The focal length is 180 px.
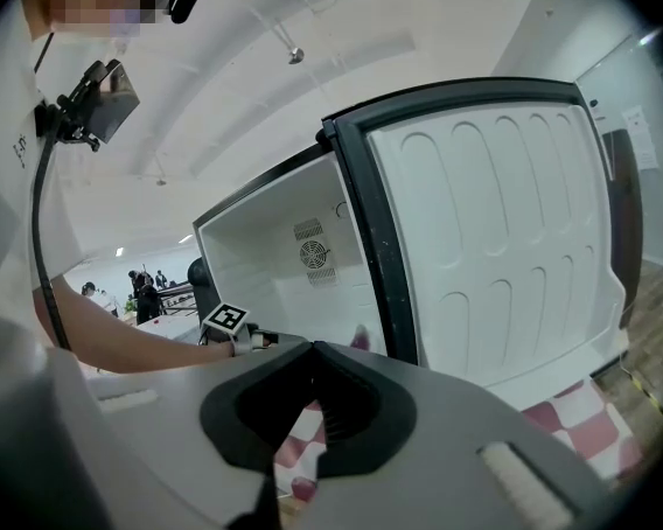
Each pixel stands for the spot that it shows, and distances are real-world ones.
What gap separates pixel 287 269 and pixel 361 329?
298 mm

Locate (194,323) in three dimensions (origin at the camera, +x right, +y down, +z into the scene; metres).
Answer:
(-1.015, 0.455, 1.060)

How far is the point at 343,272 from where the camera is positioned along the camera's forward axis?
0.496 metres

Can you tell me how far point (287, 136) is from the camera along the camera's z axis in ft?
11.630

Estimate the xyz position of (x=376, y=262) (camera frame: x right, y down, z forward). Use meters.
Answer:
(0.052, -0.003, 0.201)

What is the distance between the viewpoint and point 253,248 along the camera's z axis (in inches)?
20.68

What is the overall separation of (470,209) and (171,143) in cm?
448.7

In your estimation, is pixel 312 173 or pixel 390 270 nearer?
pixel 390 270

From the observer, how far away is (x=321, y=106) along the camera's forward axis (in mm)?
2946

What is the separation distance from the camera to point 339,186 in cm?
36.9

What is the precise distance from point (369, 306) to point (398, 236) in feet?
1.122

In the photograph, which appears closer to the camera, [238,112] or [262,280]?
[262,280]

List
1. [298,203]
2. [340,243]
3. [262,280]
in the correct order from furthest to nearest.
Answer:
[262,280], [340,243], [298,203]

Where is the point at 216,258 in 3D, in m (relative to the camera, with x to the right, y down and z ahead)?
(-0.299, -0.015, 0.403)

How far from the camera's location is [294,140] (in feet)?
12.462

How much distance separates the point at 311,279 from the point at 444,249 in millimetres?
408

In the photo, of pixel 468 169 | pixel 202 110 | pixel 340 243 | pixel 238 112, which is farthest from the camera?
pixel 238 112

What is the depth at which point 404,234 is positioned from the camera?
0.185 meters

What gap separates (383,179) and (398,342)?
7.83 inches

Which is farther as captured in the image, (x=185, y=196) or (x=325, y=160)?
(x=185, y=196)

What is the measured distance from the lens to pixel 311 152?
23.9 cm

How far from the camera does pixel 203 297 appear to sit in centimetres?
97.6

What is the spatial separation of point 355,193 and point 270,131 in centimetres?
442.1
